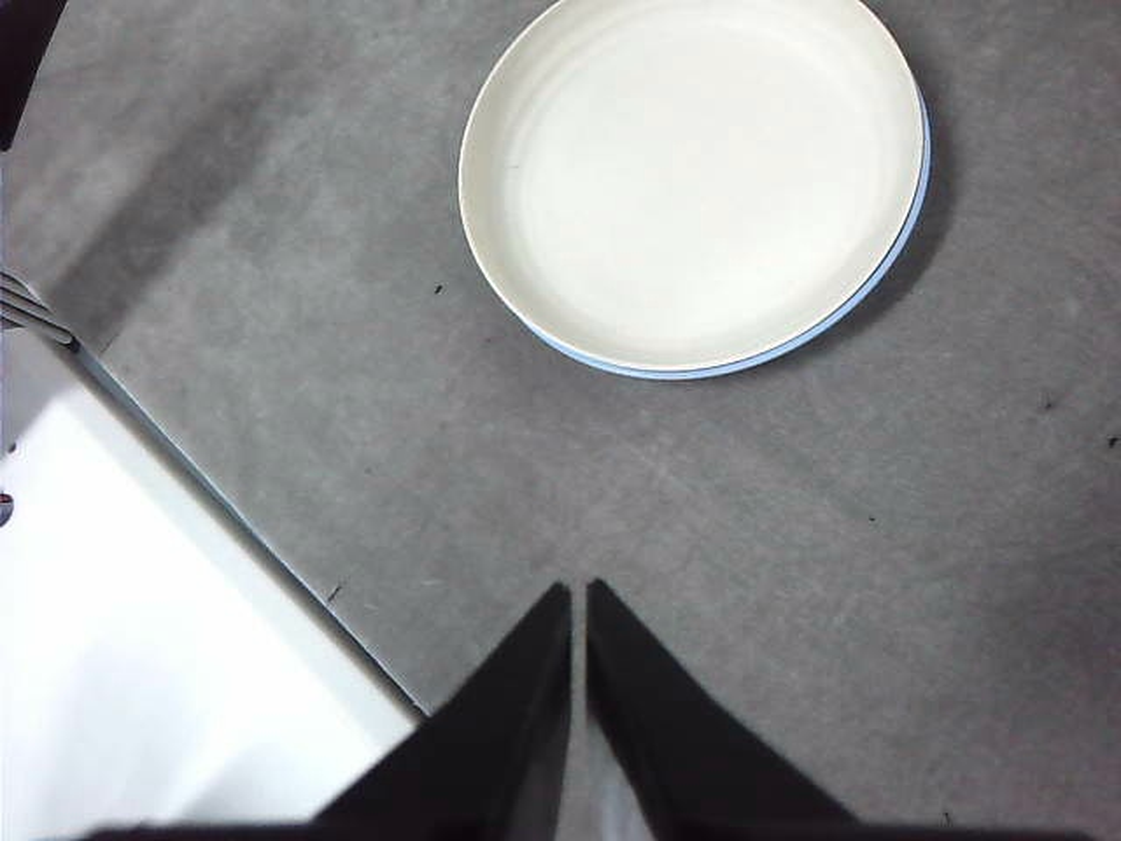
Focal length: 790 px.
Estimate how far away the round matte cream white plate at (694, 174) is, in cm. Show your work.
Real size ≈ 20.5 cm
Opposite edges: (459, 189), (923, 189)
Size in the image = 923 - 459 = 464 px
Depth = focal length * real size / size in the image = 790 * 20.5 / 464 = 34.9 cm
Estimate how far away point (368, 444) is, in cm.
38.9
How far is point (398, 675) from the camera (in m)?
0.349
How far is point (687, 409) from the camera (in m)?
0.346
